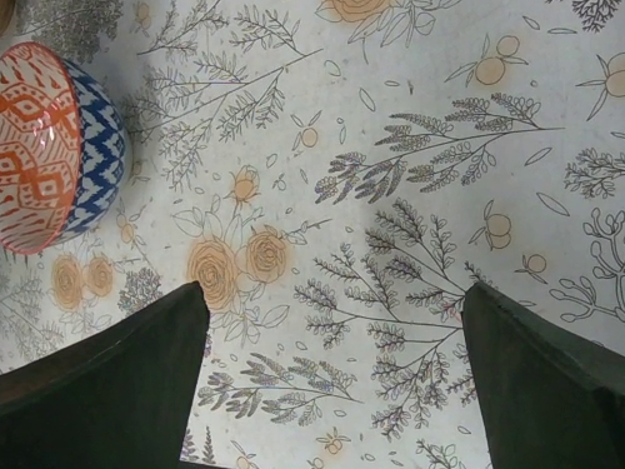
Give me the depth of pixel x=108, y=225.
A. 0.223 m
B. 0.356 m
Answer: B.
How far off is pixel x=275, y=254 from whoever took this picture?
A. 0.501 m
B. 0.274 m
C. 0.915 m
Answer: B.
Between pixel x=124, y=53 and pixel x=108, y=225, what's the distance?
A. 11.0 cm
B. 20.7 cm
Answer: A.
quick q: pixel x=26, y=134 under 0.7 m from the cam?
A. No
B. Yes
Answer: B.
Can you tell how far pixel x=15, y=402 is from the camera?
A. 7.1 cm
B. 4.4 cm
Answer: A.
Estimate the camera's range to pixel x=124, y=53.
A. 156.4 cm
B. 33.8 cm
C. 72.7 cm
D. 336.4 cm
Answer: B.
